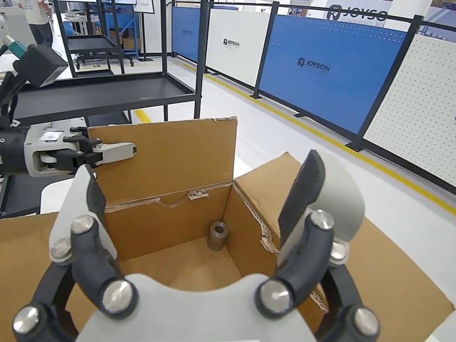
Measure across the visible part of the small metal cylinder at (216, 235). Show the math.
Actual span ≈ 6.2 cm
Edge pixels: (212, 250), (221, 222)
Span in pixels = sqrt((221 - 212)^2 + (250 - 222)^2) = 29 px
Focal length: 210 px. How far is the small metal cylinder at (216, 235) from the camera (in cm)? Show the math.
Distance from the camera = focal length * actual span / span in pixels = 210 * 6.2 / 29 = 44.9 cm
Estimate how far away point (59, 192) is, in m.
0.55
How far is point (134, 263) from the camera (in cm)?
40.8
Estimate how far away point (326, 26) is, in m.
2.03
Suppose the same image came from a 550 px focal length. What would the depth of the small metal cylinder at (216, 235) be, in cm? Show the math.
Distance from the camera = focal length * actual span / span in pixels = 550 * 6.2 / 29 = 117.6 cm
